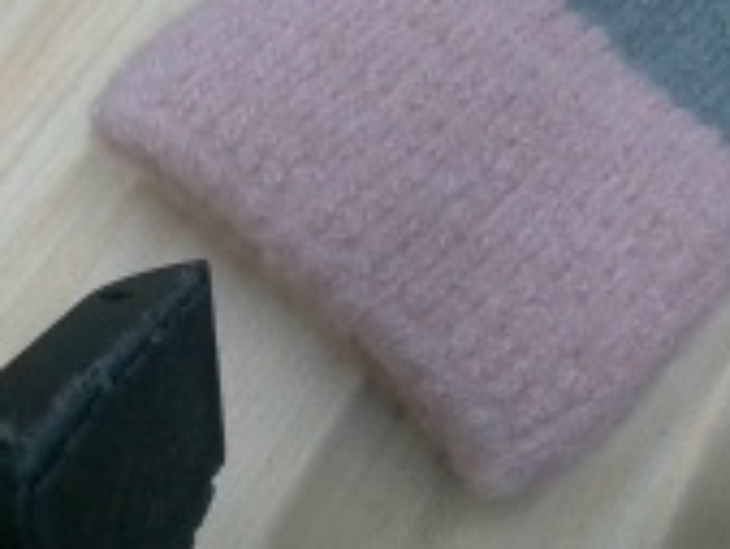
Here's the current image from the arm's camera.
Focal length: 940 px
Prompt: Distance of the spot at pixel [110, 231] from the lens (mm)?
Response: 139

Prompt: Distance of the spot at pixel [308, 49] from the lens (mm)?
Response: 128

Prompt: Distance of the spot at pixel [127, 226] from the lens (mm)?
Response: 139

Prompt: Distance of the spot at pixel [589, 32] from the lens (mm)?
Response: 134

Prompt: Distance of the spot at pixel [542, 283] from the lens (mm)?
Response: 121

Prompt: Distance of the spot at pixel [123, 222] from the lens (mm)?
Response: 139

